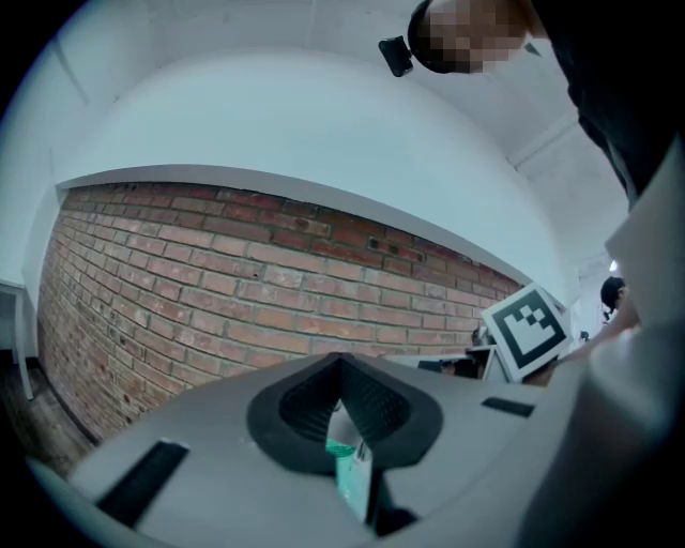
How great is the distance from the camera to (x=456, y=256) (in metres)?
0.630

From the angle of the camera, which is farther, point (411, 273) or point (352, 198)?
point (411, 273)

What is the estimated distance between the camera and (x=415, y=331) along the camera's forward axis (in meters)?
0.512

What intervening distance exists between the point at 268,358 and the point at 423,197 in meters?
0.659

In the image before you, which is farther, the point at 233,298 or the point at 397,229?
the point at 397,229

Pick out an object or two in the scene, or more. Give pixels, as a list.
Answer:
- bottle (350, 472)

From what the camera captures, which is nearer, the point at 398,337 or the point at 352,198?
the point at 352,198

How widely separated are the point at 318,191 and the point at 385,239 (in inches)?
11.10

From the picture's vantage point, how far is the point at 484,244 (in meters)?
0.499

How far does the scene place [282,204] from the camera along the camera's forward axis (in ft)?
1.587

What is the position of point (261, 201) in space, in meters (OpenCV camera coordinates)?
(-0.258, -0.236, 0.470)

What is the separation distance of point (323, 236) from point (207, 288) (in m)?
0.382

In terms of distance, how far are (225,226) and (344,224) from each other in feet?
1.247

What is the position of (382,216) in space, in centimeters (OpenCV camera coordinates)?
(12.5, -17.5, 46.8)

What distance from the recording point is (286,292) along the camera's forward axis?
0.439 metres

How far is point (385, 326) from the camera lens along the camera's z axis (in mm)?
489

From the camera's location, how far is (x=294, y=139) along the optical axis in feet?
1.250

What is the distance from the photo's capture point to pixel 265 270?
437mm
